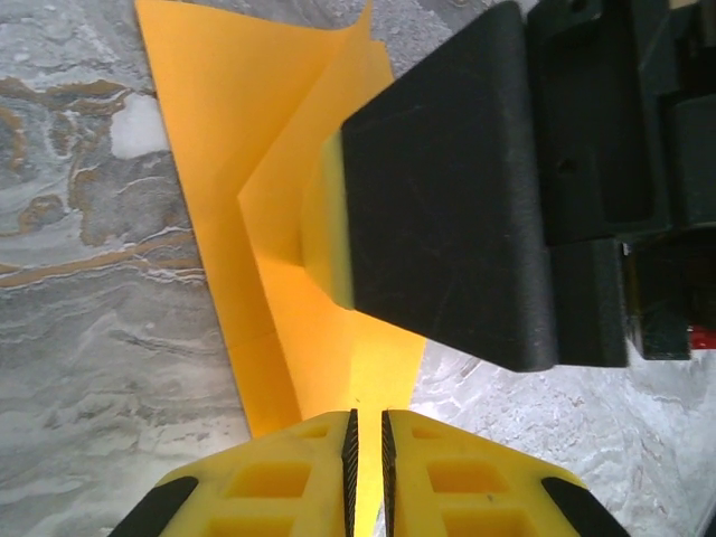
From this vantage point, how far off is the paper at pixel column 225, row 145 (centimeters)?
12.8 centimeters

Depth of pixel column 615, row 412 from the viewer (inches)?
10.4 inches

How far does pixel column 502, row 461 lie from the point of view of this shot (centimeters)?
6.9 centimeters

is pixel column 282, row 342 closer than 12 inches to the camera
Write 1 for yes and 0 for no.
1

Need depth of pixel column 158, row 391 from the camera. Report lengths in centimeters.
11.0 centimeters

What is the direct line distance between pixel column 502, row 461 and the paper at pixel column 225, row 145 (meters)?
0.109 meters

